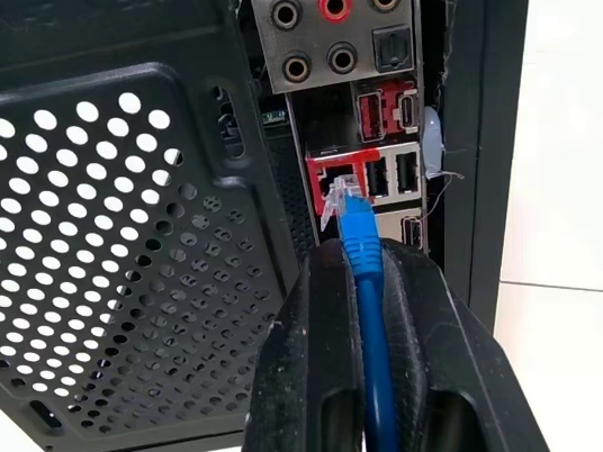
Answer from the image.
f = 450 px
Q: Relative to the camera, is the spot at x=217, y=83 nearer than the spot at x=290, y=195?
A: Yes.
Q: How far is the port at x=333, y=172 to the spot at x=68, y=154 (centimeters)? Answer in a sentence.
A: Going straight from the port at x=333, y=172 to the spot at x=68, y=154 covers 6.7 centimetres.
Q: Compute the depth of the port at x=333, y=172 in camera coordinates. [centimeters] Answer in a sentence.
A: The port at x=333, y=172 lies at roughly 11.9 centimetres from the camera.
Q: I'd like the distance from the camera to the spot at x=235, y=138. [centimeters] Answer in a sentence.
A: The photo places the spot at x=235, y=138 at a depth of 11.2 centimetres.
